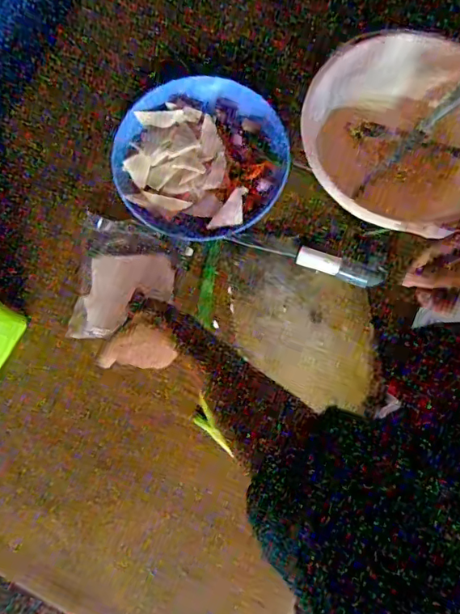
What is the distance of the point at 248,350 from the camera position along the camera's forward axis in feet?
2.087

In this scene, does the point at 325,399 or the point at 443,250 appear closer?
the point at 443,250

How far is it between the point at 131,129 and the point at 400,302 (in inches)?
16.07

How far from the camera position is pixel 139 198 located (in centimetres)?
66.1

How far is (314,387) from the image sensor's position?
631 mm

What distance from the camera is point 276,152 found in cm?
68.0

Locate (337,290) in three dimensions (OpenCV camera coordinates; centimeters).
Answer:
(13.2, -2.2, 63.5)

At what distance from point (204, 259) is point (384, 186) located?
26.0 centimetres

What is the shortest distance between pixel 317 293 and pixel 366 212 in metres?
0.117

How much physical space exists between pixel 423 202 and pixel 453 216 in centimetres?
4.2

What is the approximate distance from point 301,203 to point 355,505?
1.322 feet

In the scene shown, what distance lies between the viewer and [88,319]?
2.099 feet

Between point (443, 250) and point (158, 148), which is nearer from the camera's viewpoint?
point (443, 250)

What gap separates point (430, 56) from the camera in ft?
2.068

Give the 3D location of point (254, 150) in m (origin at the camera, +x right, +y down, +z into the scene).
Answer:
(0.032, -0.206, 0.673)

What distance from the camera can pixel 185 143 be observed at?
2.193 ft

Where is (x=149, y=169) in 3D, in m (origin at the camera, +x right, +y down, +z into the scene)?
(-0.104, -0.180, 0.669)

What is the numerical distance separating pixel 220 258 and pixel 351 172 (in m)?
0.219

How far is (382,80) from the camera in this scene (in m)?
0.664

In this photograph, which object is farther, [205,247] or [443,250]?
[205,247]

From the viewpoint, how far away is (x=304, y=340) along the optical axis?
0.640 meters
